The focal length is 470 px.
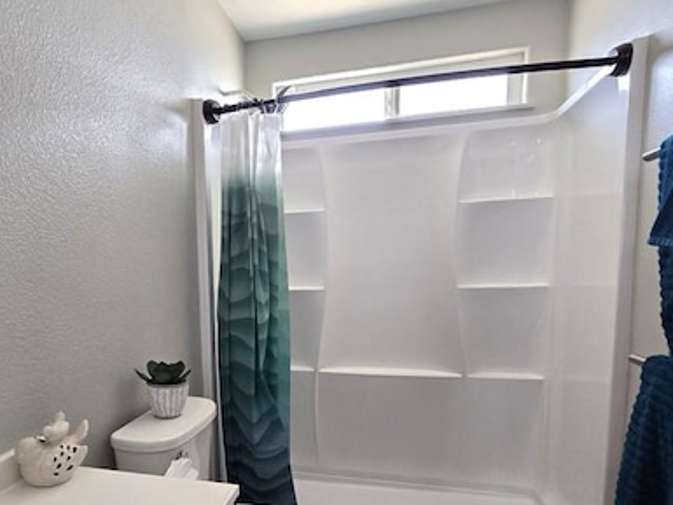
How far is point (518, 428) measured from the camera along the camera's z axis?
8.14 ft

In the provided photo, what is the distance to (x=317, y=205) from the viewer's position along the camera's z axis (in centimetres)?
263

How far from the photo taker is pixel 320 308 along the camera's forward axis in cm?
259

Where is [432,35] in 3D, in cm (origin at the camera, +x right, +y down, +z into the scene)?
(43, -103, 258)

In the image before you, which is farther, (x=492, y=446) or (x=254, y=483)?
(x=492, y=446)

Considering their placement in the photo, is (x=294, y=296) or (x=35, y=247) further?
(x=294, y=296)

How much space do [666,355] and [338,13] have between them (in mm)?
1968

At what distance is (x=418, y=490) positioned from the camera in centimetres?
247

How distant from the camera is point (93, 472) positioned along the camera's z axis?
0.91 meters

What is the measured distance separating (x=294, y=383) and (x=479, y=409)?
0.97m

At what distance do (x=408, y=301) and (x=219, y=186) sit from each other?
45.6 inches

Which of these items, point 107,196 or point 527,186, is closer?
point 107,196

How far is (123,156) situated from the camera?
1.37 m

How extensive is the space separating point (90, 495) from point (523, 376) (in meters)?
2.20

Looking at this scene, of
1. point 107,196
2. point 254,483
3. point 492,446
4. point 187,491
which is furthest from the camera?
point 492,446

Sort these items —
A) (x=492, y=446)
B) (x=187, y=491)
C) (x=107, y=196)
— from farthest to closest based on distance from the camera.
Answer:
(x=492, y=446), (x=107, y=196), (x=187, y=491)

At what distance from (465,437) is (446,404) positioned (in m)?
0.19

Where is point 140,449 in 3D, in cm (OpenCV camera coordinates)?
(-52, 53, 112)

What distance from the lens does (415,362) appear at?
8.44 ft

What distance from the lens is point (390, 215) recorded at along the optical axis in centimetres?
258

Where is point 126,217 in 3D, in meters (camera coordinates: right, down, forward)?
(-0.65, -0.11, 1.37)

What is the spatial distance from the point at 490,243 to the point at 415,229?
36cm

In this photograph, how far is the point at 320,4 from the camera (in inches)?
92.4
